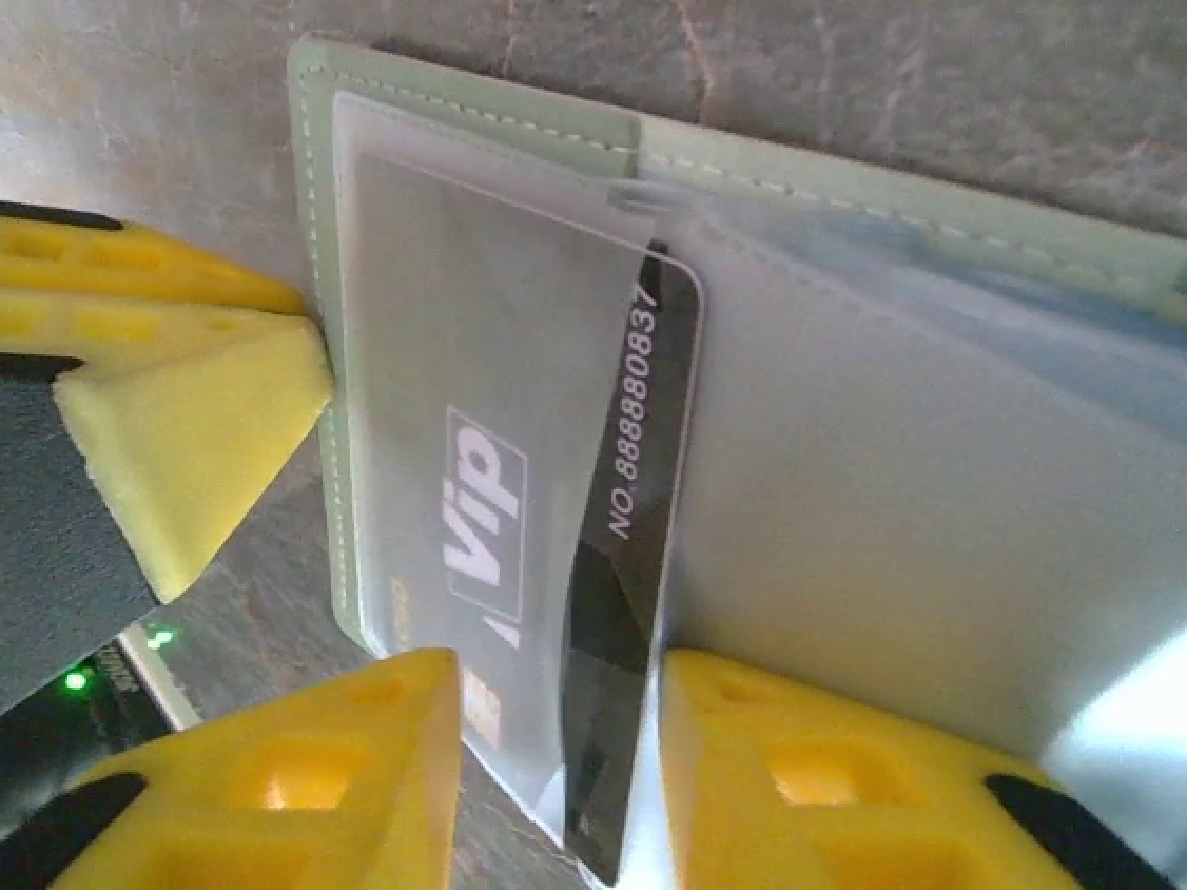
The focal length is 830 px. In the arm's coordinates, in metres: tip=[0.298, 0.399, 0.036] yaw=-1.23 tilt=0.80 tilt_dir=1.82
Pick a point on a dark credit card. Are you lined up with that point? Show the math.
Dark credit card: at (641, 490)
Where the gripper would land if it went straight down: (625, 643)
Error right in the picture ~ 0.000 m
Error up in the picture ~ 0.021 m
Picture right, in the arm's axes = (cos(yaw), sin(yaw)) = (cos(-1.23), sin(-1.23)) = (0.334, -0.942)
Picture up, in the arm's axes = (-sin(yaw), cos(yaw)) = (0.942, 0.334)
Move = error right * picture right + error up * picture up = 0.000 * (0.334, -0.942) + 0.021 * (0.942, 0.334) = (0.020, 0.007) m
Goal = tip + move = (0.298, 0.399) + (0.020, 0.007) = (0.318, 0.406) m
Length of the move = sqrt(0.020**2 + 0.007**2) = 0.021 m
Lined up (within 0.02 m)? 0.021 >= 0.02, so no
